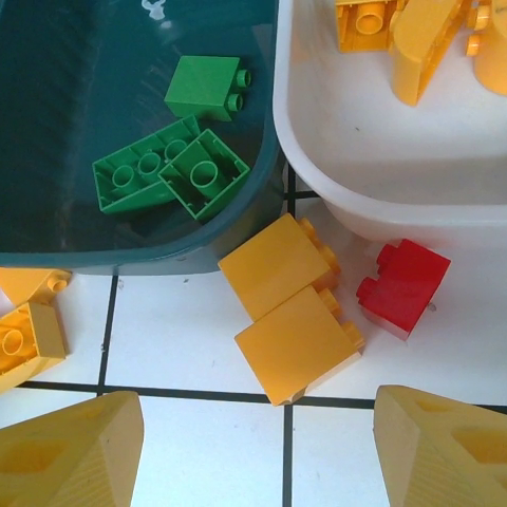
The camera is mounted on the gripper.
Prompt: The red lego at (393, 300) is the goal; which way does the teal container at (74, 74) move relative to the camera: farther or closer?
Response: closer

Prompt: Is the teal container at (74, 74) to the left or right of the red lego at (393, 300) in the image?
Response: left

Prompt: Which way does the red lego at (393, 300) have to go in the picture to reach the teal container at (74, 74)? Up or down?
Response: up

